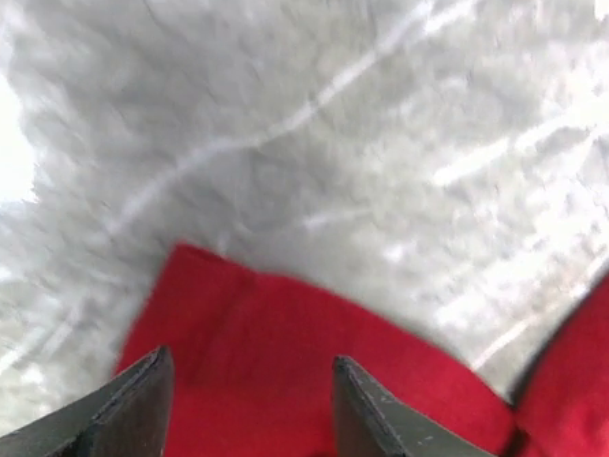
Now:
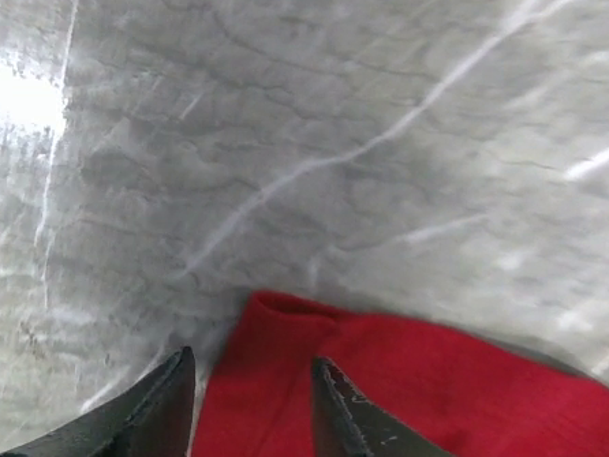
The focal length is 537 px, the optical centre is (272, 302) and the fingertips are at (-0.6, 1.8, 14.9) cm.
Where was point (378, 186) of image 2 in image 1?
[280, 172]
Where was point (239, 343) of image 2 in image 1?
[152, 313]
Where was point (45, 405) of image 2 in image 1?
out of view
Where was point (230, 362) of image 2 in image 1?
[143, 332]
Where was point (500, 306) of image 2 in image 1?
[387, 297]
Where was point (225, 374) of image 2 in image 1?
[139, 343]
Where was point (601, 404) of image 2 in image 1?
[479, 400]
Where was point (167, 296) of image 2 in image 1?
[86, 259]
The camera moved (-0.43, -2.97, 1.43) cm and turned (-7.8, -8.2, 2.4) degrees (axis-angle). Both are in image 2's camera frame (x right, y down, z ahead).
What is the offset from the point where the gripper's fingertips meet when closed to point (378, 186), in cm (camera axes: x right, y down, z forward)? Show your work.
Same point in image 1: (280, 172)
Lens distortion: small
Without the rotation = (280, 172) rotated by (7.8, 8.2, -2.4) degrees = (352, 87)
Disparity in y = 87 - 186 = -99 px
Pixels from centre = 87 - 302 = -215 px
Depth = (focal length * move down - pixels from centre * move ahead) / disparity = (537 * (-2.97) - (-215) * 1.43) / (-99) = (-1594.89 - (-307.45)) / (-99) = -1287.44 / (-99) = 13.0 cm
Right of the camera = (x - centre x) * depth / focal length = (378 - 272) * 13.0 / 537 = 2.6 cm
Down from the camera = (y - centre y) * depth / focal length = (186 - 302) * 13.0 / 537 = -2.8 cm
Offset = (right, down, depth) - fingertips = (2.6, -2.8, 13.0) - (-0.6, 1.8, 14.9) = (3.2, -4.6, -1.9) cm
If I closed now, would that point be between the fingertips? no
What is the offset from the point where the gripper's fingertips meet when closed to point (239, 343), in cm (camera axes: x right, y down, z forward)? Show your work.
Same point in image 1: (152, 313)
Lens distortion: small
Without the rotation = (152, 313) rotated by (7.8, 8.2, -2.4) degrees = (229, 243)
Disparity in y = 243 - 343 = -100 px
Pixels from centre = 243 - 302 = -59 px
Depth = (focal length * move down - pixels from centre * move ahead) / disparity = (537 * (-2.97) - (-59) * 1.43) / (-100) = (-1594.89 - (-84.37)) / (-100) = -1510.52 / (-100) = 15.1 cm
Right of the camera = (x - centre x) * depth / focal length = (239 - 272) * 15.1 / 537 = -0.9 cm
Down from the camera = (y - centre y) * depth / focal length = (343 - 302) * 15.1 / 537 = 1.2 cm
Offset = (right, down, depth) - fingertips = (-0.9, 1.2, 15.1) - (-0.6, 1.8, 14.9) = (-0.3, -0.6, 0.2) cm
If I closed now, would that point be between the fingertips? maybe
